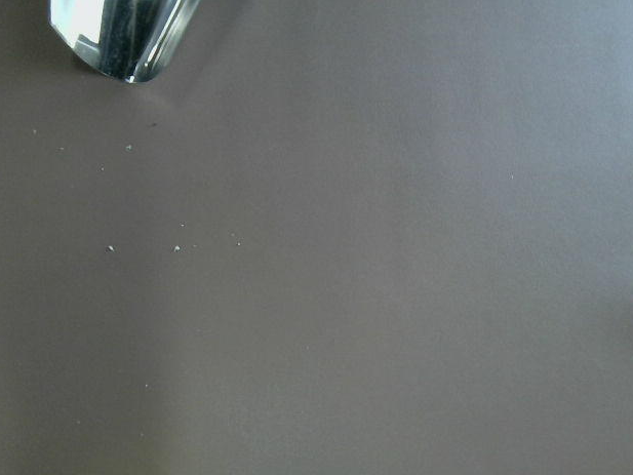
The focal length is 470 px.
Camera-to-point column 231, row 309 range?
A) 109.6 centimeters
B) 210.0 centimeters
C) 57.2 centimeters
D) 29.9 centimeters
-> D
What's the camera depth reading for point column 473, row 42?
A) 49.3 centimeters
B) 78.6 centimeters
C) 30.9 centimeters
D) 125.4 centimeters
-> C
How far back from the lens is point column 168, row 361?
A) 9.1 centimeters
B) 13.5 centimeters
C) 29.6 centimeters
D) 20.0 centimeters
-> C
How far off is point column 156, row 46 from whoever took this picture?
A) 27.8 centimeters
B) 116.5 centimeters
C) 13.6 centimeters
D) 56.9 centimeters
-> A
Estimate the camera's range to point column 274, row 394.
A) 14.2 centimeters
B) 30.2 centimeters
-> B
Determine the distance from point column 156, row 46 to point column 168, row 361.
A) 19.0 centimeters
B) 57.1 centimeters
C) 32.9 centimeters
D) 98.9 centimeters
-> A
